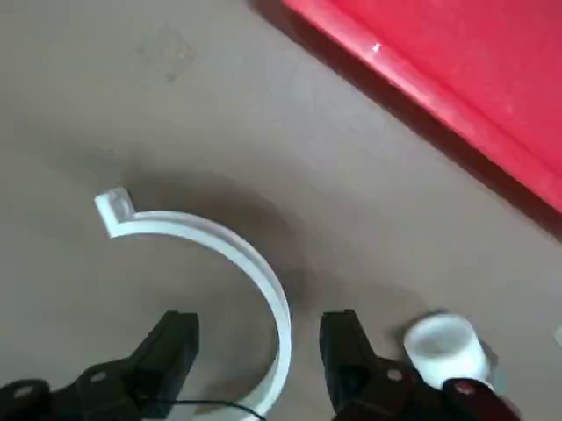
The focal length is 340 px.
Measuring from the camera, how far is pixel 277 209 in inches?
8.32

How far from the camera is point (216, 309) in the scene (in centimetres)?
22.7

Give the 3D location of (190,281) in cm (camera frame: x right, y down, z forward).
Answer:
(-6.1, 4.4, 22.3)

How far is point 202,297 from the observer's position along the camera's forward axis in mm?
225

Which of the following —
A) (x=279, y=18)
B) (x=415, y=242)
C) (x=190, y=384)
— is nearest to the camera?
(x=279, y=18)

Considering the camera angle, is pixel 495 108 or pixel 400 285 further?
pixel 400 285

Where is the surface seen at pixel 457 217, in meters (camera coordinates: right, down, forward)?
(0.108, 0.002, 0.210)

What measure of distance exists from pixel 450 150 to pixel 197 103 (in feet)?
0.50

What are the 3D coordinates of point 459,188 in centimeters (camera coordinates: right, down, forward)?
(10.7, -1.6, 20.6)

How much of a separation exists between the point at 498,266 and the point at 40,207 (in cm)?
29.5

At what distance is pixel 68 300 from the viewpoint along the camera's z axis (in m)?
0.23

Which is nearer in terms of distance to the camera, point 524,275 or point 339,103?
point 339,103

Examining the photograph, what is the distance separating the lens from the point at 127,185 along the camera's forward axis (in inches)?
8.27

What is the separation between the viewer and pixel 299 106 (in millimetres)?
198

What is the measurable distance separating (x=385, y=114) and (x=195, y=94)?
0.11m

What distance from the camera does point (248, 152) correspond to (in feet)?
0.67

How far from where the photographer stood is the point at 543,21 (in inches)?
7.25

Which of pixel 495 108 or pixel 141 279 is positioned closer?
pixel 495 108

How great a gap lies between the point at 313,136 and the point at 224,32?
0.08 meters

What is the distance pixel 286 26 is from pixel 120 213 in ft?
0.47

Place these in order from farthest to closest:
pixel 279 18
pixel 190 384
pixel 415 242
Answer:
1. pixel 190 384
2. pixel 415 242
3. pixel 279 18

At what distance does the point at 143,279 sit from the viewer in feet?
0.73

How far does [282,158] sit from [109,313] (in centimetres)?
15.7
